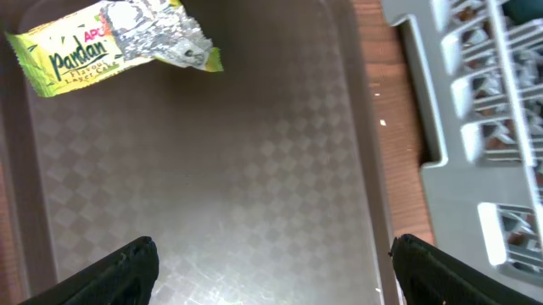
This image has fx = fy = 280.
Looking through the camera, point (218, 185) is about 24.1 centimetres away.
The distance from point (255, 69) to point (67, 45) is 15.0 centimetres.
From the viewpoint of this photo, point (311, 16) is 27.1 centimetres away.
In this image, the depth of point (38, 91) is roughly 19.5 centimetres.
